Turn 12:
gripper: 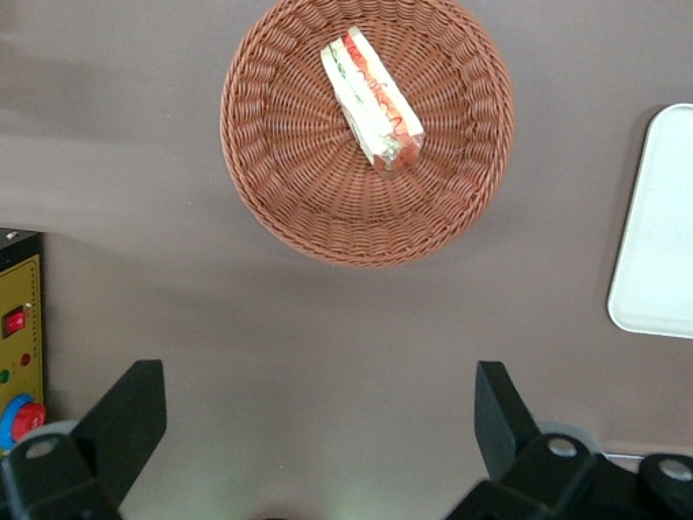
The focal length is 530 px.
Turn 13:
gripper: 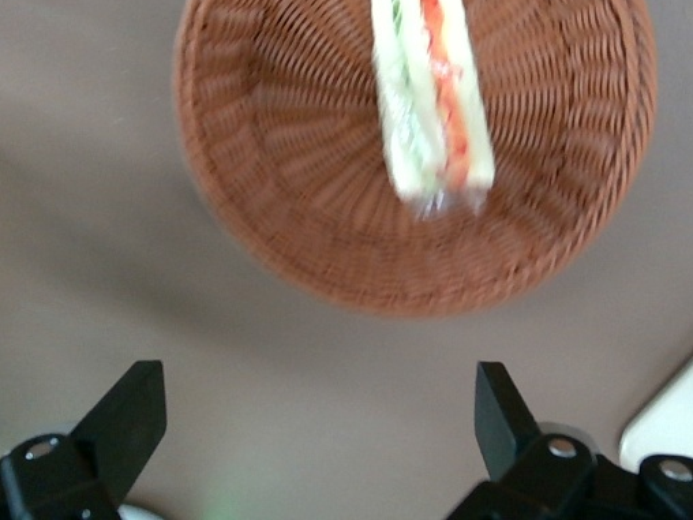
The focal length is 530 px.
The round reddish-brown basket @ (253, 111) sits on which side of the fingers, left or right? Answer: Left.
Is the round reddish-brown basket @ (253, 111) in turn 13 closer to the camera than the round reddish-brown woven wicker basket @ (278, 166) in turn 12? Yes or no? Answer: Yes.
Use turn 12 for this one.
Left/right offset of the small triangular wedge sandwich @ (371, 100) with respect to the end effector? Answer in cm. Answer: 2.1 centimetres right.
